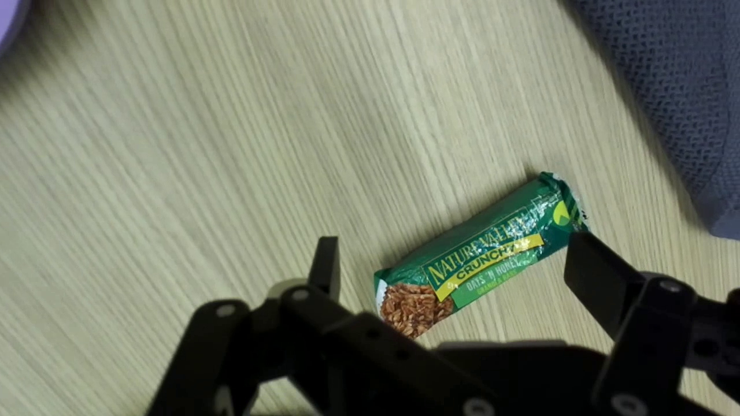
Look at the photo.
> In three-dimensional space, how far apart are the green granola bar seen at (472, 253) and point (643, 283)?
About 0.12m
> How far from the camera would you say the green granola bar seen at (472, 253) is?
About 0.23m
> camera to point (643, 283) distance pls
About 0.12m
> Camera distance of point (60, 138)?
About 0.20m
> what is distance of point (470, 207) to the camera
About 0.25m
